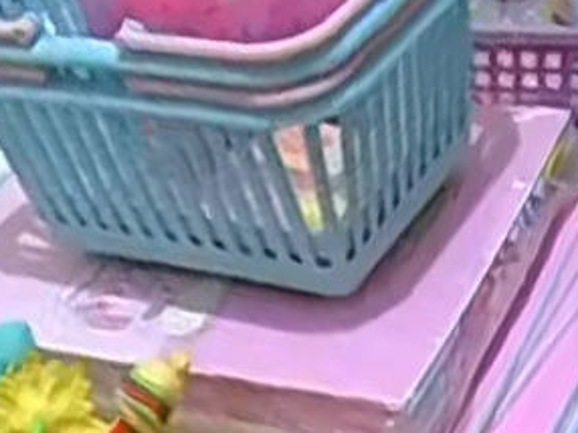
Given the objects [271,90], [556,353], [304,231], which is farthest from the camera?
[556,353]

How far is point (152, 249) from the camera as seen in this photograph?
1.556 feet

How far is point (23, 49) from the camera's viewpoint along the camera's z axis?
424 millimetres

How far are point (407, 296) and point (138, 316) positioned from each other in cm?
8.6

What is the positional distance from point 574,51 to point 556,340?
138 millimetres

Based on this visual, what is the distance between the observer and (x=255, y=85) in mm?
388

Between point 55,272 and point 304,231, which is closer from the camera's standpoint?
point 304,231

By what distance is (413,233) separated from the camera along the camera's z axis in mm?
464

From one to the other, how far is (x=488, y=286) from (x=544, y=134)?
0.071 metres

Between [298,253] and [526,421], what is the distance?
0.098 metres

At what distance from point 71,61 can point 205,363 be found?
0.097 meters

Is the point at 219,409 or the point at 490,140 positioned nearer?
the point at 219,409

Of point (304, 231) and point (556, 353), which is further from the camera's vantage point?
point (556, 353)

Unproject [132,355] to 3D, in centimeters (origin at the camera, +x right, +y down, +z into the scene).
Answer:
(-4.8, 4.3, 45.2)

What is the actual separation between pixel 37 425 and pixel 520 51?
0.896 feet

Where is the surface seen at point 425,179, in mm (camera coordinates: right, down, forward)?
(44, -12, 468)

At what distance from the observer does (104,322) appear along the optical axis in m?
0.467

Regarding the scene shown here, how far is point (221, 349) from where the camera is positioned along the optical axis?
1.447 ft

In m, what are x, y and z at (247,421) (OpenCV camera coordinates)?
(-0.012, 0.062, 0.442)

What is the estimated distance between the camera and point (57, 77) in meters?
0.426

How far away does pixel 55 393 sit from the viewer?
40.6 centimetres

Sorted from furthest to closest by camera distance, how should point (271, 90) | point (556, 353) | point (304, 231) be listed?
1. point (556, 353)
2. point (304, 231)
3. point (271, 90)

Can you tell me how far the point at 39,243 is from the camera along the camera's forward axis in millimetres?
521
